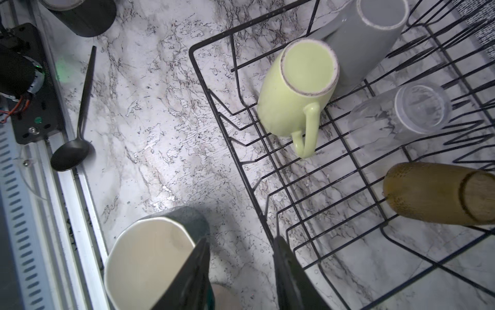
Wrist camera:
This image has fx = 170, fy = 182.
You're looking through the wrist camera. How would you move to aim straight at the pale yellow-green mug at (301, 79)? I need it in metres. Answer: 0.056 right, 0.071 up
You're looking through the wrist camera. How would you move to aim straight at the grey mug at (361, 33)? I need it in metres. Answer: 0.125 right, 0.109 up
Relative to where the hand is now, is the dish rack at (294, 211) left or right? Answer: right
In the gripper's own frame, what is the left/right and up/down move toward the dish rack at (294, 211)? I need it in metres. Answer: 0.082 right, 0.113 down
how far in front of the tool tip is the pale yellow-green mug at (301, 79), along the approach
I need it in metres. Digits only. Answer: 0.114
